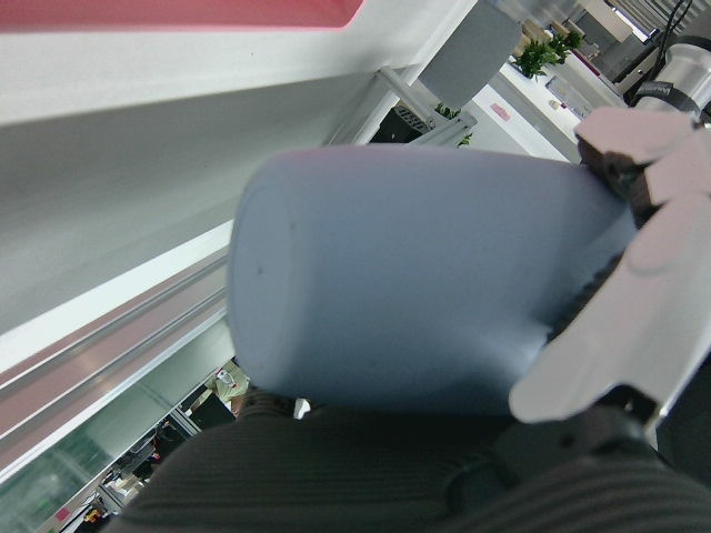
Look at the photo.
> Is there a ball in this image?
no
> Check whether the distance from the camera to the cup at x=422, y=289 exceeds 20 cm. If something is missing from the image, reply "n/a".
no
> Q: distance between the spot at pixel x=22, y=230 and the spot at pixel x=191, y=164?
approx. 22.0 cm
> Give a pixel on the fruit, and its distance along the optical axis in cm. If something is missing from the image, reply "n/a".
n/a
